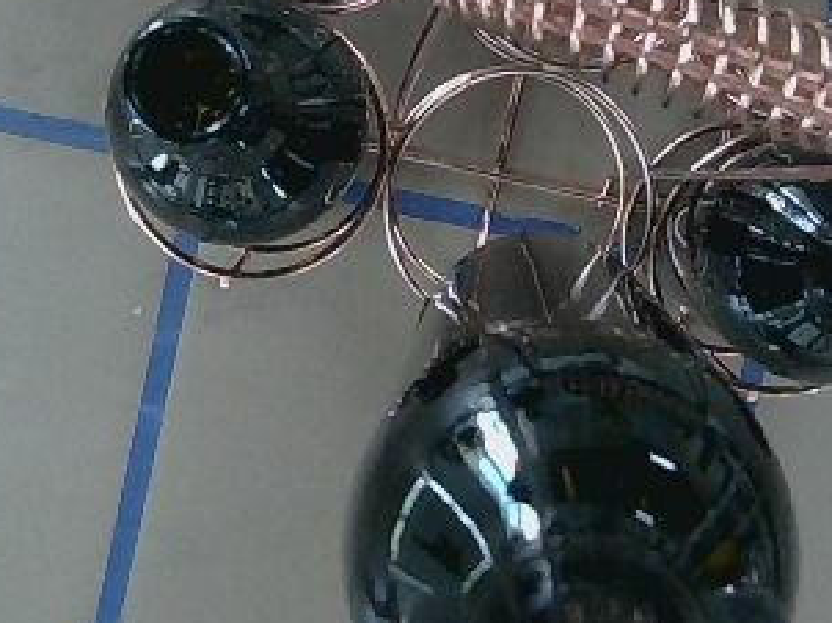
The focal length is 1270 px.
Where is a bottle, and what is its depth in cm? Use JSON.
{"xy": [235, 111], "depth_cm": 25.3}
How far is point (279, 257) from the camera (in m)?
0.507
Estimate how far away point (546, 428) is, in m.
0.174
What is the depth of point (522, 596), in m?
0.146
